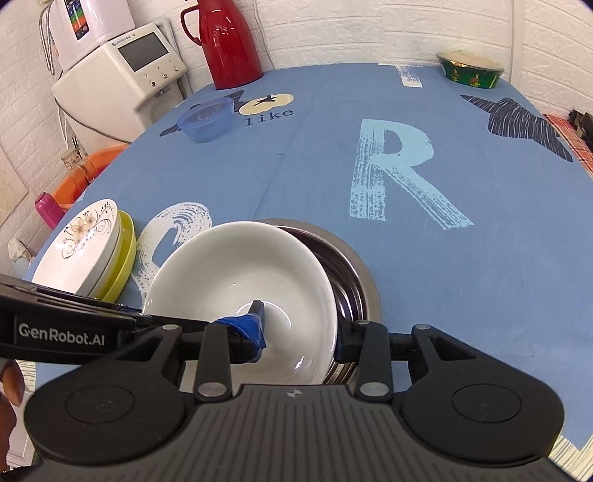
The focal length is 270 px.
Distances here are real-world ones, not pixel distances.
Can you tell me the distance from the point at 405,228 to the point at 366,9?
60.5 centimetres

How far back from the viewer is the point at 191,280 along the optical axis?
141 mm

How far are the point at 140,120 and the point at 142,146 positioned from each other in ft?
0.820

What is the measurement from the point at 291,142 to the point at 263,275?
251 mm

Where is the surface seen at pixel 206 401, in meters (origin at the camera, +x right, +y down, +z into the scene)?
(-0.020, 0.035, 0.051)

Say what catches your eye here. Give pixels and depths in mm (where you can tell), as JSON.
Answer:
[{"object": "blue bowl", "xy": [206, 119]}, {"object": "steel bowl", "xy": [356, 271], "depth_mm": 157}, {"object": "table", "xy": [463, 267], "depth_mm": 183}, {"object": "white bowl", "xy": [241, 293], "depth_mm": 150}]

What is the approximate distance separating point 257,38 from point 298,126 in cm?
45.9

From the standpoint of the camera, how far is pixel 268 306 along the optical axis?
144mm

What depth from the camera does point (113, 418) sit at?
0.038 meters

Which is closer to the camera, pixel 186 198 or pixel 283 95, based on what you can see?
pixel 186 198

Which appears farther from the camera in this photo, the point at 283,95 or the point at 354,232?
the point at 283,95

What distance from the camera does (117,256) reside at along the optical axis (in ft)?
0.749

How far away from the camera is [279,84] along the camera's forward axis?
54.9cm

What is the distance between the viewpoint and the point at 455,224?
0.211 meters

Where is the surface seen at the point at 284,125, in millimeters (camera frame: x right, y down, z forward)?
(-17, -172, 385)

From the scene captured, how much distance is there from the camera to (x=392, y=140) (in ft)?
1.019

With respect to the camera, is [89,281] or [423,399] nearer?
[423,399]

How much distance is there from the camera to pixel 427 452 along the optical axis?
3.5 cm
